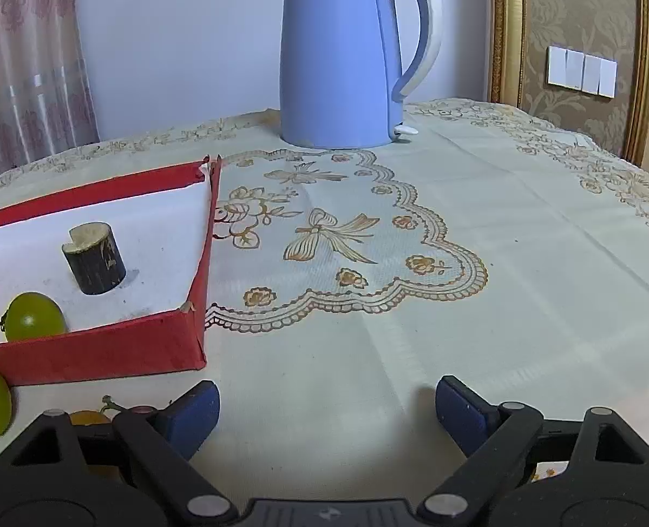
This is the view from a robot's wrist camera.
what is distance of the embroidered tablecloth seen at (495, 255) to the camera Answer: 0.251 m
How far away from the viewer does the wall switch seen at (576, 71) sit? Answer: 0.705 m
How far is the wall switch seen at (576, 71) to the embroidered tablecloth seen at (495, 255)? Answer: 0.774 m
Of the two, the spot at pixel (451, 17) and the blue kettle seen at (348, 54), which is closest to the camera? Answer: the blue kettle seen at (348, 54)
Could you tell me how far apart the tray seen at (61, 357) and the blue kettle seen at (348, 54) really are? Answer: 0.398 m
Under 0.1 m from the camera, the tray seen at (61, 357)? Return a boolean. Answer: false
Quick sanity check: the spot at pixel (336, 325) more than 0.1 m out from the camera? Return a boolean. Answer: true
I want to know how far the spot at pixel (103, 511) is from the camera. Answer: 0.047 m
